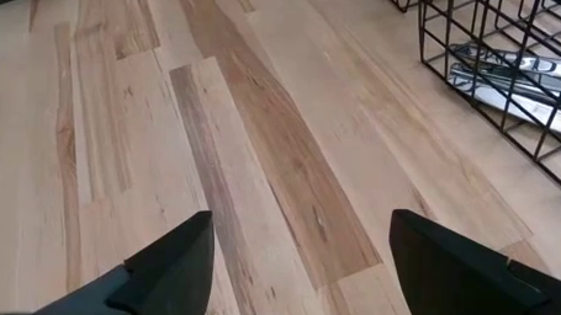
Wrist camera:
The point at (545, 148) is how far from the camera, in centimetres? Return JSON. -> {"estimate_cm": 26.8}
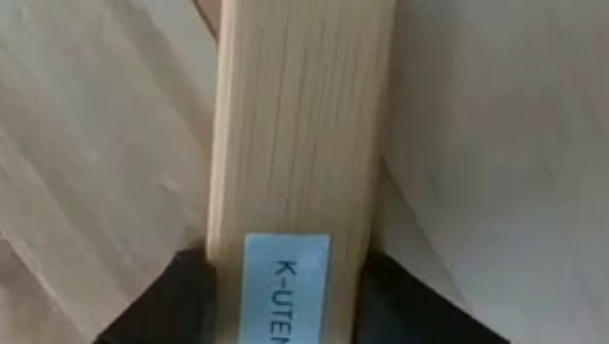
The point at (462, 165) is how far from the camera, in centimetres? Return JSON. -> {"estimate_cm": 9.2}
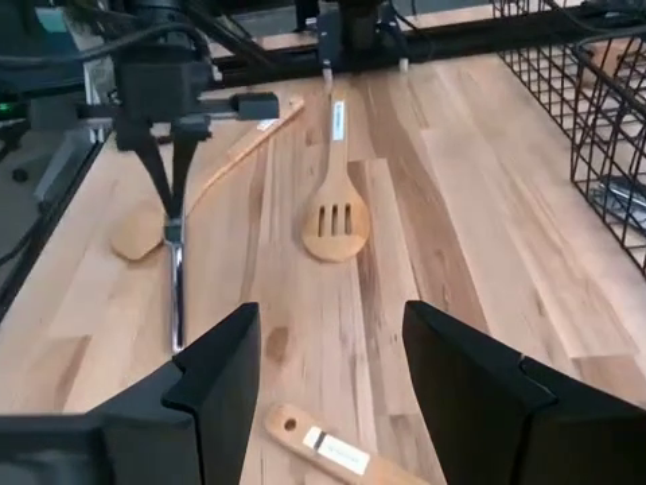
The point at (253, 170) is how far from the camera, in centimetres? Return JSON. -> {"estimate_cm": 48.3}
